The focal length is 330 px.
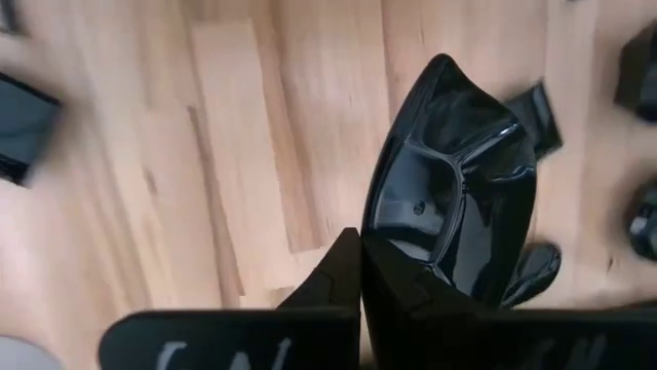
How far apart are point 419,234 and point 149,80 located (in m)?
0.208

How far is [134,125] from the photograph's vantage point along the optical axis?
0.229m

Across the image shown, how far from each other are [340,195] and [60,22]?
0.715 feet

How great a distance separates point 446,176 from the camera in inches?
4.52

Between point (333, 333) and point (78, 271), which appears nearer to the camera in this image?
point (333, 333)

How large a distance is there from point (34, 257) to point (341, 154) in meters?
0.236

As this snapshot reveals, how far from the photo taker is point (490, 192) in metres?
0.121

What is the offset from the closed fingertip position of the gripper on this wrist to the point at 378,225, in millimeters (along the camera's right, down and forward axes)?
(6, -7, 1)

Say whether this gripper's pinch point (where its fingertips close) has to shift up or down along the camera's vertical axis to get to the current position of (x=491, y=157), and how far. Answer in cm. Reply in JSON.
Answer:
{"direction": "up", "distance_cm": 3.0}

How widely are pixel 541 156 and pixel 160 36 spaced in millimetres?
315

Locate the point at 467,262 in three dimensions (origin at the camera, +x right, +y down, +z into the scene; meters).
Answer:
(0.051, 0.028, 0.124)

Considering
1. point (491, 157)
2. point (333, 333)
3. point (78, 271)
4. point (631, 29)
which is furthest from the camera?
point (631, 29)

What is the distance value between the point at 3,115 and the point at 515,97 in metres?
0.367

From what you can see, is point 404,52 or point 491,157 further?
point 404,52

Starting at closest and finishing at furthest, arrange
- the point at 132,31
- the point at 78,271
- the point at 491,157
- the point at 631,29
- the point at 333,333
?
the point at 333,333
the point at 491,157
the point at 132,31
the point at 78,271
the point at 631,29

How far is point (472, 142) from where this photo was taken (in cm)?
11.6

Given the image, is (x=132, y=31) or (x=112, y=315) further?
(x=112, y=315)

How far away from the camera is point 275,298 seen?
0.916 feet

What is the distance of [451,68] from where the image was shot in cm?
11.2

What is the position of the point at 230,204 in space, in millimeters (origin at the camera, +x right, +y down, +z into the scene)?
(-77, 12, 253)

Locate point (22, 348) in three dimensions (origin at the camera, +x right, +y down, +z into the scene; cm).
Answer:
(-23.3, 12.1, 24.8)

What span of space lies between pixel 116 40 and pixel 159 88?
0.038 meters

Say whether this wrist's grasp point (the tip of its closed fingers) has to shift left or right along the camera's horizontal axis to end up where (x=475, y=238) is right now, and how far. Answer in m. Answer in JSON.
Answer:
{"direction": "right", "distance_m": 0.044}

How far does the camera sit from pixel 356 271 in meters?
0.074

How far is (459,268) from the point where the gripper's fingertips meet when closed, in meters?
0.042

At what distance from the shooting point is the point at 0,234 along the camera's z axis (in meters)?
0.230

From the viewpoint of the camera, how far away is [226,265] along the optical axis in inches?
10.42
